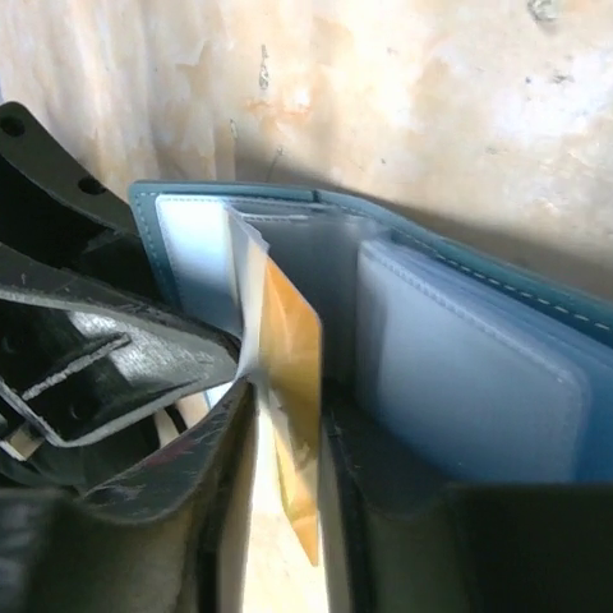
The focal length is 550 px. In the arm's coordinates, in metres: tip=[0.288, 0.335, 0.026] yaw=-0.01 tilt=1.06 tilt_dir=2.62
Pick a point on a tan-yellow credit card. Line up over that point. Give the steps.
Tan-yellow credit card: at (291, 364)
Where the gripper would land: (288, 386)
Gap right in the image ≈ 0.019 m
Gap up in the image ≈ 0.019 m
Image right, in the arm's axes = (cos(yaw), sin(yaw)) = (cos(-0.01), sin(-0.01)) = (1.000, -0.010)
Image up, in the arm's axes = (-sin(yaw), cos(yaw)) = (0.010, 1.000)
Move = gap right * image right + gap up * image up = 0.019 * (1.000, -0.010) + 0.019 * (0.010, 1.000) = (0.019, 0.019) m
New position = tip + move = (0.288, 0.335) + (0.019, 0.019) = (0.307, 0.354) m
Distance to move = sqrt(0.019^2 + 0.019^2) = 0.027 m
Lined up before moving (within 0.02 m)? 0.027 >= 0.02, so no
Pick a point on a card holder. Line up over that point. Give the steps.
Card holder: at (553, 383)
Where the gripper would land: (288, 386)
Gap right in the image ≈ 0.076 m
Gap up in the image ≈ 0.043 m
Image right, in the arm's axes = (cos(yaw), sin(yaw)) = (cos(-0.01), sin(-0.01)) = (1.000, -0.010)
Image up, in the arm's axes = (-sin(yaw), cos(yaw)) = (0.010, 1.000)
Move = gap right * image right + gap up * image up = 0.076 * (1.000, -0.010) + 0.043 * (0.010, 1.000) = (0.076, 0.042) m
New position = tip + move = (0.288, 0.335) + (0.076, 0.042) = (0.364, 0.377) m
Distance to move = sqrt(0.076^2 + 0.042^2) = 0.087 m
Lined up before moving (within 0.02 m)? 0.087 >= 0.02, so no
